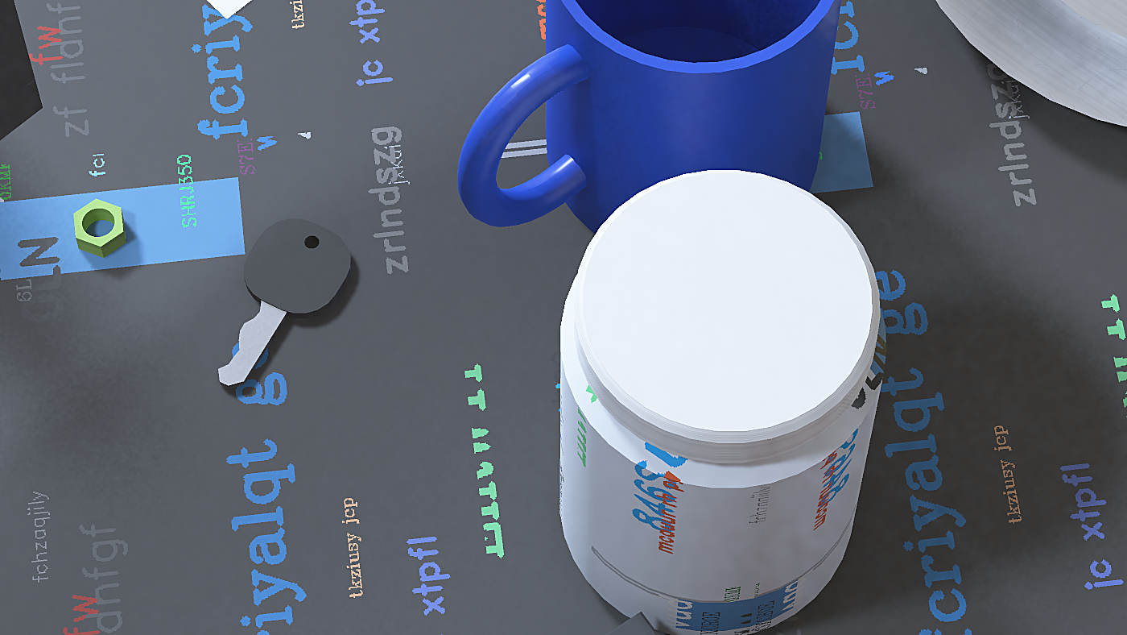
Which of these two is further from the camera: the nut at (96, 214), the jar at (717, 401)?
nut

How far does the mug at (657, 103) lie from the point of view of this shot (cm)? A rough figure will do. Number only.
83

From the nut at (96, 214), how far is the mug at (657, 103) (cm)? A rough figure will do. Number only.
17

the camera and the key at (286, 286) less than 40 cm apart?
no

